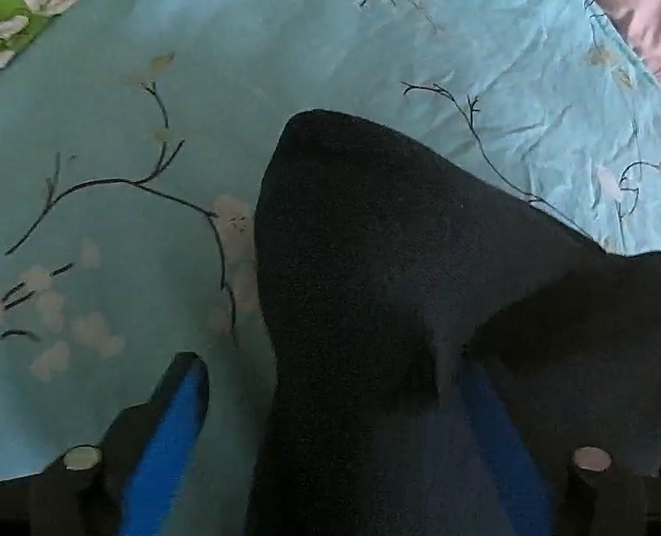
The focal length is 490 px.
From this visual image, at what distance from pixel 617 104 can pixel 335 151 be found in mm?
389

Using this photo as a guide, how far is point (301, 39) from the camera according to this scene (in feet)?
0.85

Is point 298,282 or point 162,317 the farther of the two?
point 162,317

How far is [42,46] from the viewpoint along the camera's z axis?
0.619 feet

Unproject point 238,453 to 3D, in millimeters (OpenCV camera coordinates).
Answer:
(-31, 62, 152)

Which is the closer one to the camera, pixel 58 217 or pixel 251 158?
pixel 58 217

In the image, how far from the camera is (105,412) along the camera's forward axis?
0.458 ft

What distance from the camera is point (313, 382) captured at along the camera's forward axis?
0.12 meters

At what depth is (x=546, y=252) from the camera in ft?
0.52

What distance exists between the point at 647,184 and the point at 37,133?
45.8 cm

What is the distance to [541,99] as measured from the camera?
13.41 inches

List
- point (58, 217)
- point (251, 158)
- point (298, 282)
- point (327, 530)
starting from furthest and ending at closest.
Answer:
point (251, 158) > point (58, 217) > point (298, 282) > point (327, 530)

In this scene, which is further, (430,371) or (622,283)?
(622,283)

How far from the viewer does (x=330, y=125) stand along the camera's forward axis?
139mm

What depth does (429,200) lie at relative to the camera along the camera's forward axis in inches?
5.33

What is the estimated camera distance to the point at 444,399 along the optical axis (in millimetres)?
120

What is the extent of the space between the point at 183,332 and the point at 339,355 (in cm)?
6.9

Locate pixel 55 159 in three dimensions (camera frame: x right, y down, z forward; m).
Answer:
(-0.110, -0.041, 0.168)

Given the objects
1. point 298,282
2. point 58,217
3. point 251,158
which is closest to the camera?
point 298,282

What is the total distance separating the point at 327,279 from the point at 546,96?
311mm

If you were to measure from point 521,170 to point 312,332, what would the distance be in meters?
0.22

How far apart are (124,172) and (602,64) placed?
0.44m

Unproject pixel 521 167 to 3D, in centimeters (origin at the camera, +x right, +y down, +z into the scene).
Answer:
(12.2, -6.3, 28.9)
